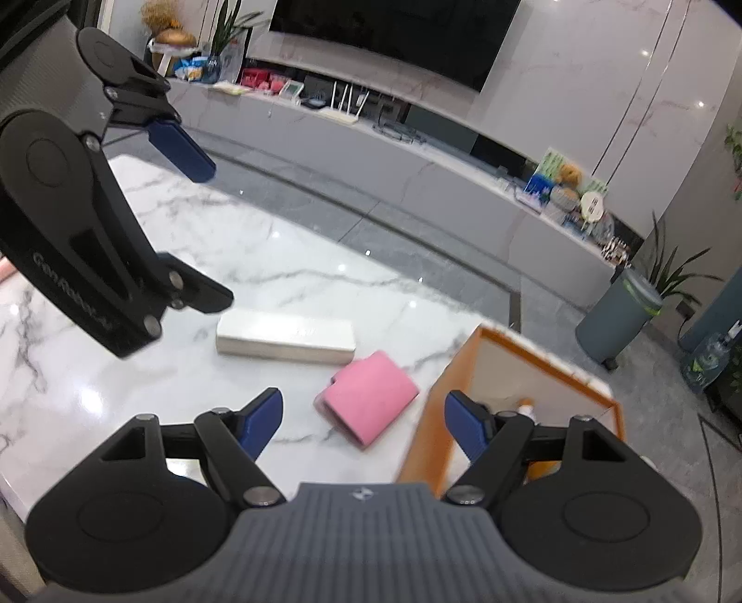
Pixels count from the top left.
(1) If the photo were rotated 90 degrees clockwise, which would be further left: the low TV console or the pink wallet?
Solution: The pink wallet
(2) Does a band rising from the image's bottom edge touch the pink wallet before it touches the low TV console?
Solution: Yes
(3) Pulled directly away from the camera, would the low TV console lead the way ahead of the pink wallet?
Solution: Yes
